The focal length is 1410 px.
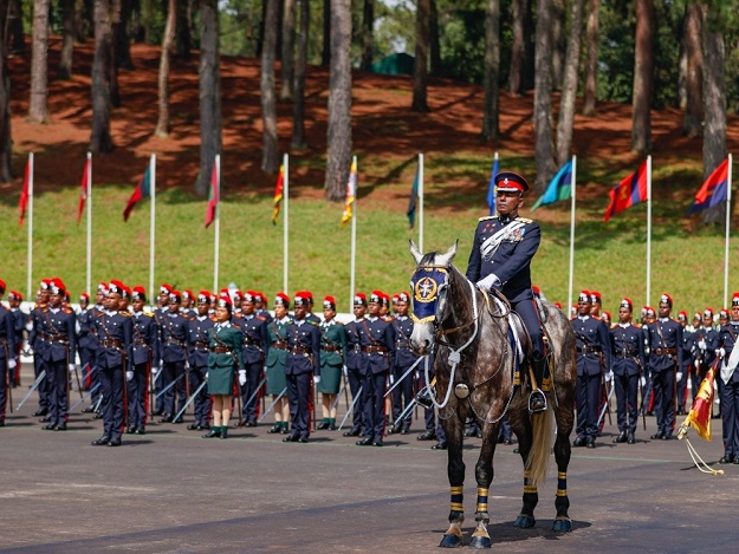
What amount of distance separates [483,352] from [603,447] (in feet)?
29.3

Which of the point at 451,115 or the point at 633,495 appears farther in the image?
the point at 451,115

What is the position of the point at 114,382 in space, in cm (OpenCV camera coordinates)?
(-336, 139, 1856)

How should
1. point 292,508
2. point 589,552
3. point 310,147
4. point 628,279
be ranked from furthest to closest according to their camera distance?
point 310,147 > point 628,279 > point 292,508 > point 589,552

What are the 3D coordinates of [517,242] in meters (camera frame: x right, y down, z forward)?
(1.21, -0.28, 11.47)

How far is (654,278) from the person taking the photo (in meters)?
37.0

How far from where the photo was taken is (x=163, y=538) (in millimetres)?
10601

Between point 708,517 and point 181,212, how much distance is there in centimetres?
3370

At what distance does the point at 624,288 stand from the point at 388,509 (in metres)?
24.9

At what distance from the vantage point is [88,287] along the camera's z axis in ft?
117

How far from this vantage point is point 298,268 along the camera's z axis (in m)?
38.8

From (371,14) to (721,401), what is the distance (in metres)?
58.1

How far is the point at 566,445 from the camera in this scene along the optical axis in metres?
12.2

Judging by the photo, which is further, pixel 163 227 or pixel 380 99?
pixel 380 99

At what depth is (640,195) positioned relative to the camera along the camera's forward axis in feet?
102

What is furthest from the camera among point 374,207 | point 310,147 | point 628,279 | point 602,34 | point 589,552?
point 602,34

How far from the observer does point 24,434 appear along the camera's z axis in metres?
19.7

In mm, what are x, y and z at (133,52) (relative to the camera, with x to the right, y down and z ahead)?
(-11638, -11058, 69356)

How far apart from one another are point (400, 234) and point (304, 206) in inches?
174

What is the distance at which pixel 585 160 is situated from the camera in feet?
165

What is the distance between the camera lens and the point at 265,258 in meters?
39.8

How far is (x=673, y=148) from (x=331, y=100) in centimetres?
1529
